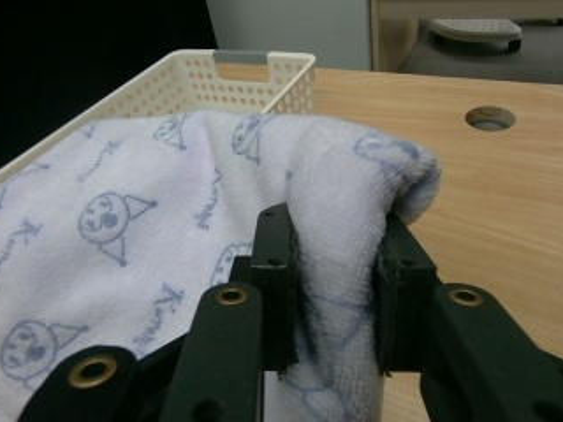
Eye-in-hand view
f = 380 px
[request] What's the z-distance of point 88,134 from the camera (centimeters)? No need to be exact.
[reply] 18 cm
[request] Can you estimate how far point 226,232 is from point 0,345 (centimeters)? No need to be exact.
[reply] 8 cm
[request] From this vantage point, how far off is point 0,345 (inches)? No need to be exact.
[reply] 5 in
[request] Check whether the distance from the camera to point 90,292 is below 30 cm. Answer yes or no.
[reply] yes
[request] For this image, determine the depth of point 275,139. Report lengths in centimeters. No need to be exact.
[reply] 13 cm
